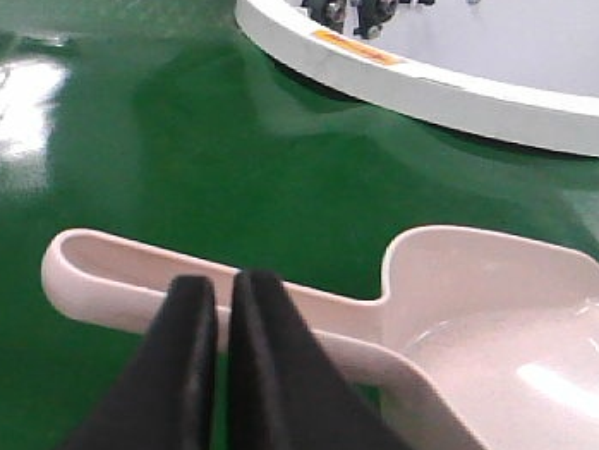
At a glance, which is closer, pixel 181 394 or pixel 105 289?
pixel 181 394

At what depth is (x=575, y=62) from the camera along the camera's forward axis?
1.140 m

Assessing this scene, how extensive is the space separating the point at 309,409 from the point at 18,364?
0.946ft

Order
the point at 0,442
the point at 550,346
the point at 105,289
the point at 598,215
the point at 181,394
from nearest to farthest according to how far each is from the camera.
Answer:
the point at 181,394 < the point at 105,289 < the point at 0,442 < the point at 550,346 < the point at 598,215

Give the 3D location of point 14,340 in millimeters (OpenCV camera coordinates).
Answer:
(-123, 50, 366)

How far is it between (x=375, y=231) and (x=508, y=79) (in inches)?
29.22

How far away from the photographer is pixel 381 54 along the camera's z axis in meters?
0.668

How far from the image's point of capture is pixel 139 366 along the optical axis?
0.330 ft

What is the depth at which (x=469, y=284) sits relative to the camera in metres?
0.411

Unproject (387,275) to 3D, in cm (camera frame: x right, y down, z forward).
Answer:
(3.3, 1.9, 33.1)

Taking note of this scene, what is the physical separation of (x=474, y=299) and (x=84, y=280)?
0.712 ft

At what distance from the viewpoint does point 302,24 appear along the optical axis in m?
0.710

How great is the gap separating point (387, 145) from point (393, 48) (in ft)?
1.854

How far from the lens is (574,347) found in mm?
421

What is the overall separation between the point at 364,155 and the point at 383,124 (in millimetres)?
60

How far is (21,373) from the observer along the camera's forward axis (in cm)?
34.9

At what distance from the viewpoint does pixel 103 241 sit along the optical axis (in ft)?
0.891

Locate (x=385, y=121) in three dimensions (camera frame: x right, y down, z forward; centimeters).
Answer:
(6.5, -7.8, 64.4)

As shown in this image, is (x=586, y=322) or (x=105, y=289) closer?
(x=105, y=289)

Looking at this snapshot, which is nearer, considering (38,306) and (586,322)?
(38,306)

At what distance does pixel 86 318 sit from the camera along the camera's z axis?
0.262 m

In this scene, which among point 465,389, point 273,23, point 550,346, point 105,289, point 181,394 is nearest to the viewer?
point 181,394

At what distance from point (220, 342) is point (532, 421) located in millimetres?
275
